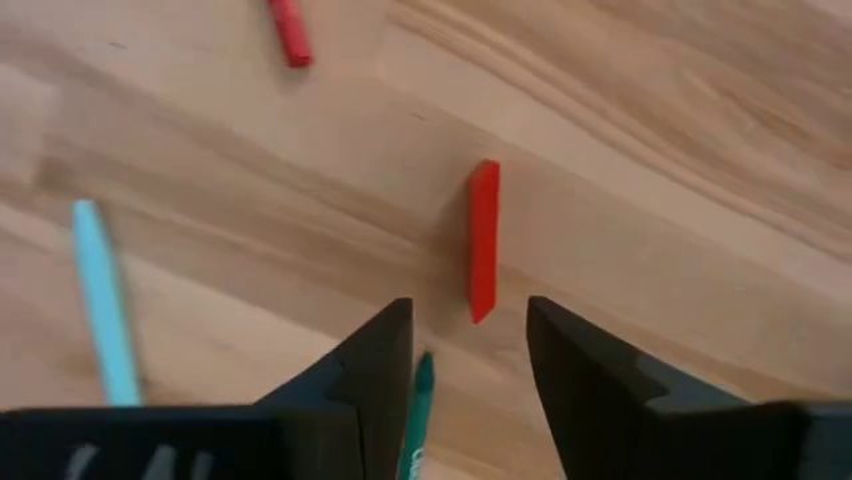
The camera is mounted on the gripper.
Can you tell me how I should move the hand, sideways, vertically and forward or back, to get to the red crayon near 289,32?
0.054 m to the left; 0.069 m up; 0.048 m forward
Which is closer, the light blue pen near 103,307 or the teal pen near 420,400, to the gripper fingertips?
the teal pen
depth of the red block near 485,240
around 0.144 m
Relative to my fingertips, how far to the side is the red block near 485,240?
0.007 m to the right
